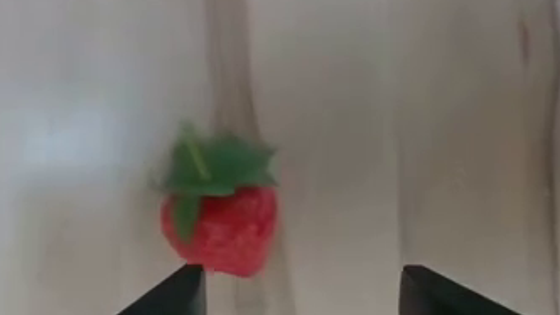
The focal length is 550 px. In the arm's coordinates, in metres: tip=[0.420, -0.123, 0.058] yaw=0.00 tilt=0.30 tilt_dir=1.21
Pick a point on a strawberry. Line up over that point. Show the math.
Strawberry: pixel (218, 214)
Spot straight below the gripper: (275, 240)
Gap right in the image ≈ -0.018 m
Gap up in the image ≈ 0.011 m
Image right, in the arm's axes = (cos(yaw), sin(yaw)) = (cos(0.00), sin(0.00)) = (1.000, 0.000)
Image up, in the arm's axes = (-sin(yaw), cos(yaw)) = (0.000, 1.000)
Move = gap right × image right + gap up × image up = -0.018 × (1.000, 0.000) + 0.011 × (0.000, 1.000) = (-0.018, 0.011) m
Target = tip + move = (0.420, -0.123) + (-0.018, 0.011) = (0.402, -0.112) m
Distance to move = √((-0.018)² + 0.011²) = 0.021 m
Lined up already (within 0.02 m)? 0.021 ≥ 0.02, so no
